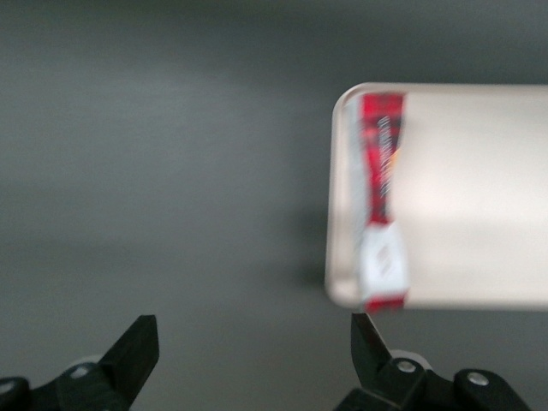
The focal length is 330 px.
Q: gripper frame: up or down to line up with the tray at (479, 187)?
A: up
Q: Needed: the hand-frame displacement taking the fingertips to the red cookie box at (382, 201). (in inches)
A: right: 4.8 in, up: 1.2 in, forward: 7.4 in
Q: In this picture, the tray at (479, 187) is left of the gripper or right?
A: right
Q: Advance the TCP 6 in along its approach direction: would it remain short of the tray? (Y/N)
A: Y
